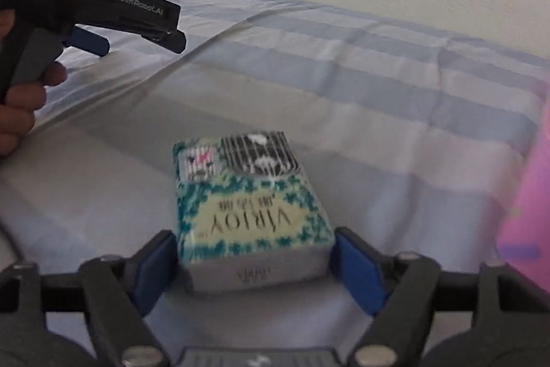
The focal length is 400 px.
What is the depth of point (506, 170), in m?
0.182
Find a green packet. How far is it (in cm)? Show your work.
Location: (253, 222)
Endpoints: (178, 218), (319, 202)
Size in pixels = √((319 - 178)² + (218 - 202)²) = 142 px
Real size ≈ 4.7 cm
Depth = focal length × real size / size in pixels = 400 × 4.7 / 142 = 13.2 cm
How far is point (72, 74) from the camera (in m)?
0.289
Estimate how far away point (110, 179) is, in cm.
17.9
